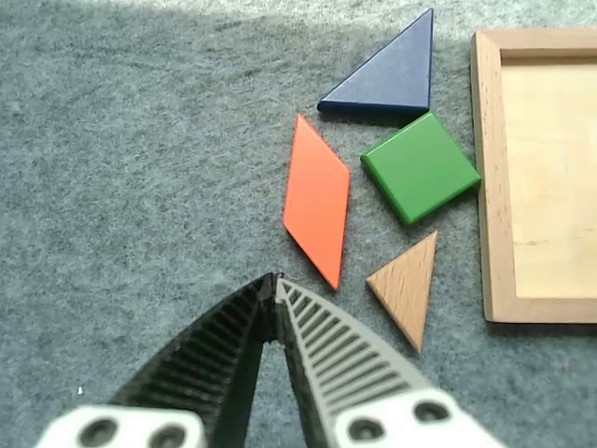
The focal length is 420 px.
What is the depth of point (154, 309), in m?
0.18
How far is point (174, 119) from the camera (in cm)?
19.3
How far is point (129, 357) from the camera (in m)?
0.18
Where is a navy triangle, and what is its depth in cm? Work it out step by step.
Location: (392, 78)
Edge pixels: (372, 56), (421, 114)
Size in the image = √((421 - 372)² + (114 - 56)²) = 76 px
Real size ≈ 3.2 cm
Distance = focal length × real size / size in the image = 420 × 3.2 / 76 = 17.7 cm
